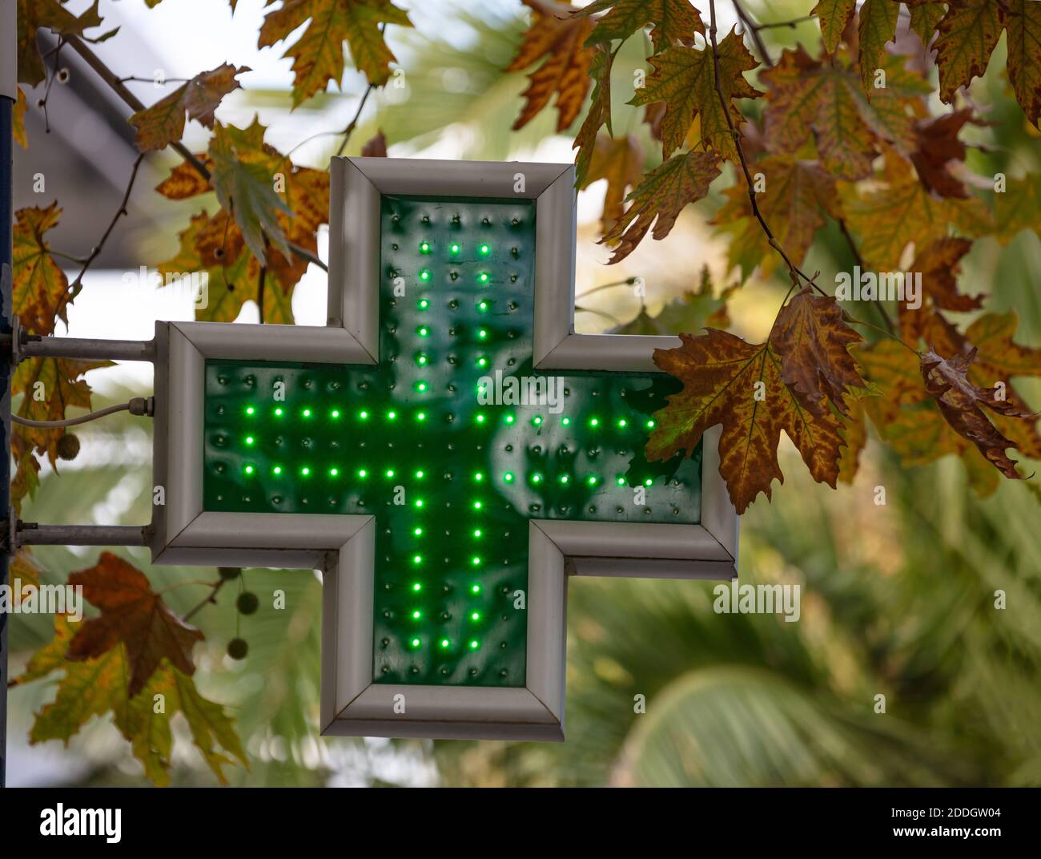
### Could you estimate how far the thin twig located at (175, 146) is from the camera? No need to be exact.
about 191 cm

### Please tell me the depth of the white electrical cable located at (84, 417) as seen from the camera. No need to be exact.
about 155 cm

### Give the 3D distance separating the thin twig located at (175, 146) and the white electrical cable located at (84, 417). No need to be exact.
about 50 cm

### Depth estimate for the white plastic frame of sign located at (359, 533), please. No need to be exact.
about 155 cm

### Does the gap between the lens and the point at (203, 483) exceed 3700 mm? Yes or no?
no

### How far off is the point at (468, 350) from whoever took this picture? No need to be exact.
about 157 cm

